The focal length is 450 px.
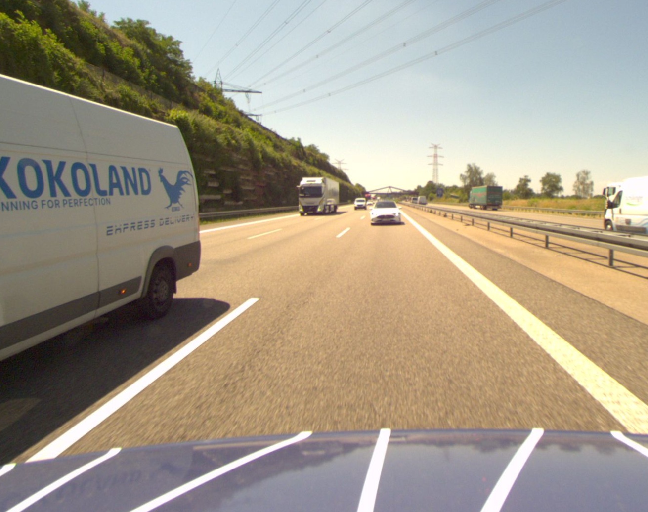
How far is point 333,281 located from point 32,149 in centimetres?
591

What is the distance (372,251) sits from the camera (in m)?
14.1

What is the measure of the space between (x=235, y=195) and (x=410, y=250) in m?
38.4

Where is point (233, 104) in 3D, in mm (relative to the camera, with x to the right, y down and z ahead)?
(-13623, -23796, 71004)

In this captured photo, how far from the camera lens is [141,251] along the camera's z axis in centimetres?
589

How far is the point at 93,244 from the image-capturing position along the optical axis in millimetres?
5019

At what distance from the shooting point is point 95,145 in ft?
17.0

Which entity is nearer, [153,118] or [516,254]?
[516,254]

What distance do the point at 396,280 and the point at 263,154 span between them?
2258 inches

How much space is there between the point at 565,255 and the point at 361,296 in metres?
7.35

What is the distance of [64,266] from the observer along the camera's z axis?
15.2 feet

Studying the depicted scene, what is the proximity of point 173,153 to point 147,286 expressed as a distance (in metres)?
2.12

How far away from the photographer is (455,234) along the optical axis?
62.8 feet

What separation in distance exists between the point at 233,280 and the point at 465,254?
643cm

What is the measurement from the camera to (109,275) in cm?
530

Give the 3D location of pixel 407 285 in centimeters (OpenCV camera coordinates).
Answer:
(164, 55, 848)

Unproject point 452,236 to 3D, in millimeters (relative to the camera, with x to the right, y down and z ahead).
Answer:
(5444, -809, 18239)

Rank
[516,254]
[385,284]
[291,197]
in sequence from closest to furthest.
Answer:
[385,284] < [516,254] < [291,197]

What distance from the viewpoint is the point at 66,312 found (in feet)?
15.4

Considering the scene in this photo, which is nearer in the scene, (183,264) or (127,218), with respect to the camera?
(127,218)

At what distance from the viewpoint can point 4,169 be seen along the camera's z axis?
13.1ft

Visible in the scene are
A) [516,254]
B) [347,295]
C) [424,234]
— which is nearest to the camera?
[347,295]

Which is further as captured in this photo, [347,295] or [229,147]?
[229,147]
